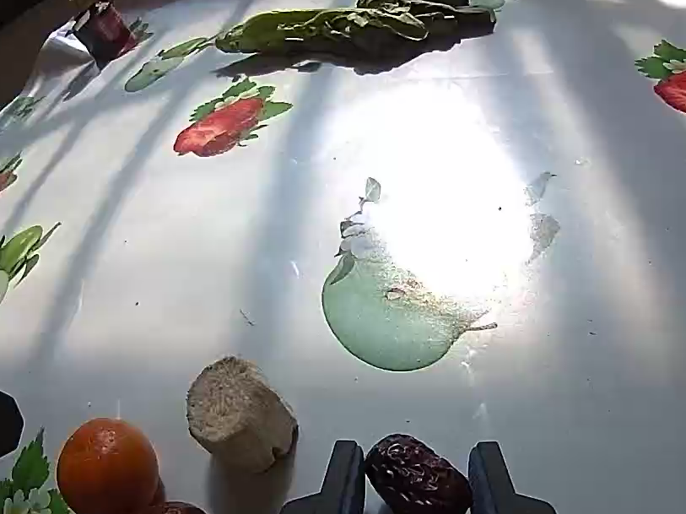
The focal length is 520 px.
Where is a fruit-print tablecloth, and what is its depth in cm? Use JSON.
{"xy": [589, 328], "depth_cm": 14.1}
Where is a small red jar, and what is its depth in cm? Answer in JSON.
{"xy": [101, 20], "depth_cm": 42.6}
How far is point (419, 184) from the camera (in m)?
0.19
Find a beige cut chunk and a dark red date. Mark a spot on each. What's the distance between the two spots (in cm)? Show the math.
Beige cut chunk: pixel (241, 413), depth ≈ 12.2 cm
Dark red date: pixel (418, 486), depth ≈ 10.6 cm
Gap in the image plane ≈ 4.5 cm
Depth gap = 12.2 − 10.6 = 1.6 cm
Distance = √(gap in the image plane² + depth gap²) = √(4.5² + 1.6²) = 4.8 cm
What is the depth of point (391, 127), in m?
0.22
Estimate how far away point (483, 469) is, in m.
0.10
